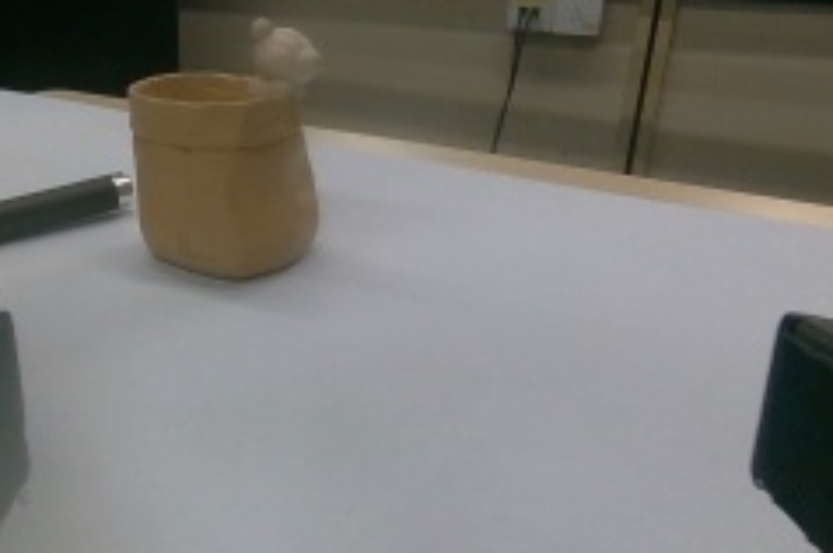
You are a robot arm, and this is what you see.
Want the cup farther from the image centre? Push it from which side, right or left?
(A) left (B) right
B
To set a sponge in the same half of the image as the cup, should the robot put it in the right or left half?
(A) right (B) left
B
